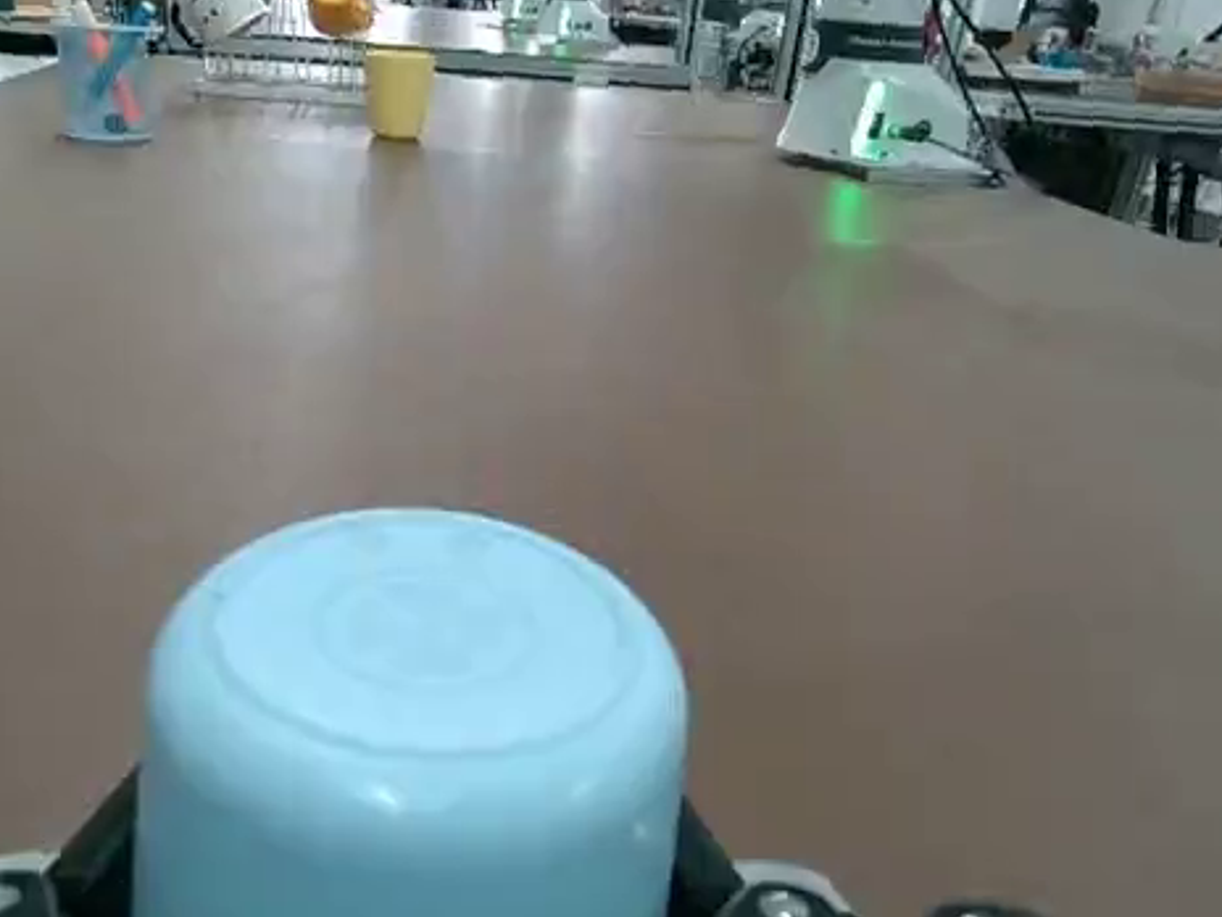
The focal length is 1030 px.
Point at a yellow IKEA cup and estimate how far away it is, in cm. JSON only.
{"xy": [398, 75], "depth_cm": 106.0}
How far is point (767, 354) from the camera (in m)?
0.515
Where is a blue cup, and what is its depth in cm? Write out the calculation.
Position in the image: (101, 61)
Edges: (65, 86), (149, 81)
Apparent span = √((149 − 65)² + (86 − 81)²) = 84 px
Physical span ≈ 7.5 cm
Distance = focal length × physical span ÷ apparent span = 1030 × 7.5 ÷ 84 = 92.0 cm
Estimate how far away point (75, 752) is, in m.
0.226
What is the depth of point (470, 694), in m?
0.099
